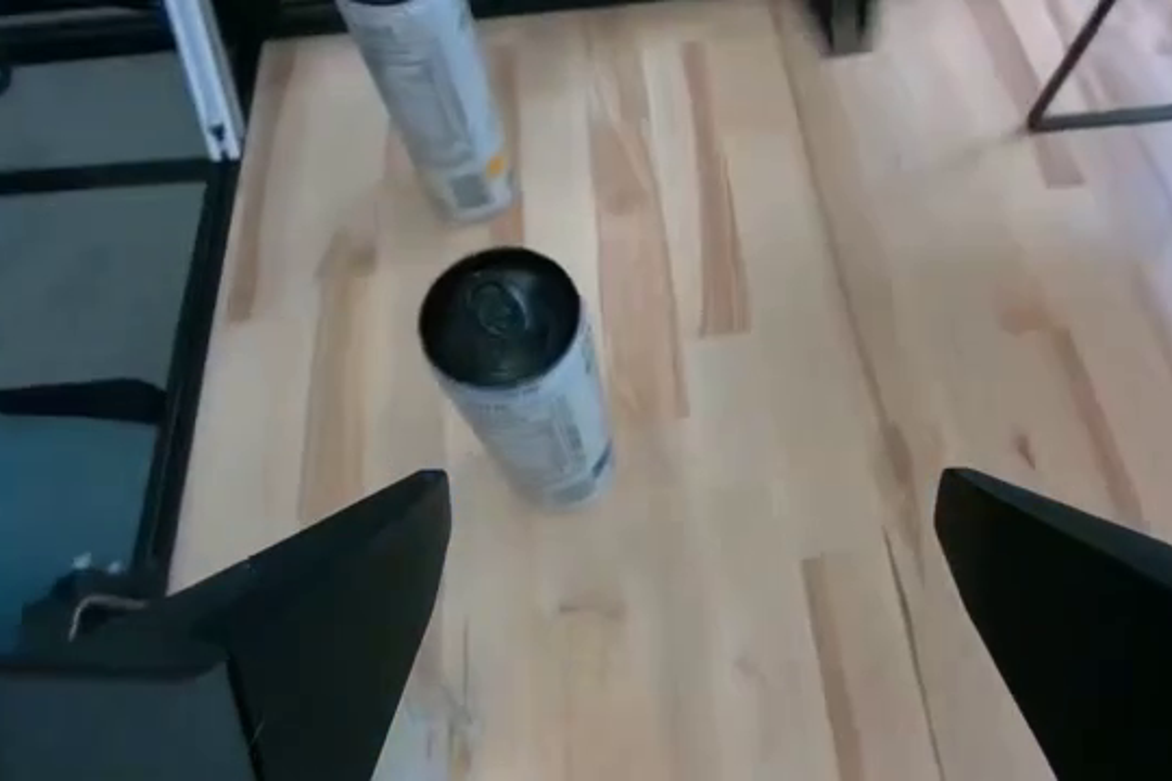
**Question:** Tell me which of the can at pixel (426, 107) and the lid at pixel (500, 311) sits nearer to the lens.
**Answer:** The lid.

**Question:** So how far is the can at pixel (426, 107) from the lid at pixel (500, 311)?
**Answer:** Roughly 17.5 cm.

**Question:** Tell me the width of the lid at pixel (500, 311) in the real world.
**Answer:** Roughly 5.3 cm.

